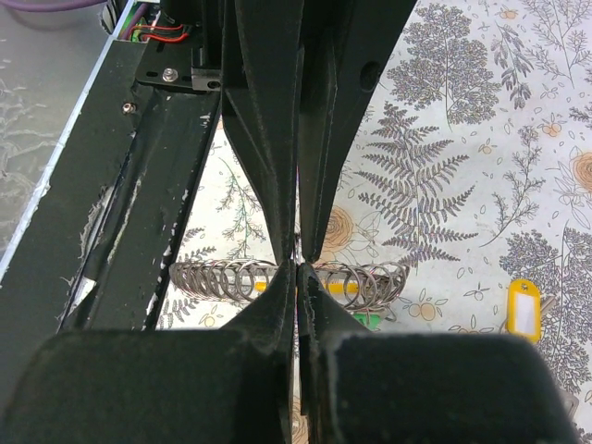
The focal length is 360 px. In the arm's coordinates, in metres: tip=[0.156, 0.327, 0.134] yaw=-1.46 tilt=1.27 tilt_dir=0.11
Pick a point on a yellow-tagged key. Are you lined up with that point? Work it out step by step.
Yellow-tagged key: pixel (523, 293)
Spot straight below the gripper: (300, 317)
Offset right in the picture ≈ 0.167 m
Offset up in the picture ≈ 0.016 m
Picture right, in the arm's axes = (cos(yaw), sin(yaw)) = (cos(-1.46), sin(-1.46)) = (0.111, -0.994)
Picture up, in the arm's axes = (-sin(yaw), cos(yaw)) = (0.994, 0.111)
Move = offset right × picture right + offset up × picture up = 0.167 × (0.111, -0.994) + 0.016 × (0.994, 0.111) = (0.034, -0.164) m
Target = tip + move = (0.156, 0.327) + (0.034, -0.164) = (0.190, 0.163) m
Distance to move = √(0.034² + (-0.164)²) = 0.167 m
Lined up (within 0.02 m)? 0.167 ≥ 0.02, so no
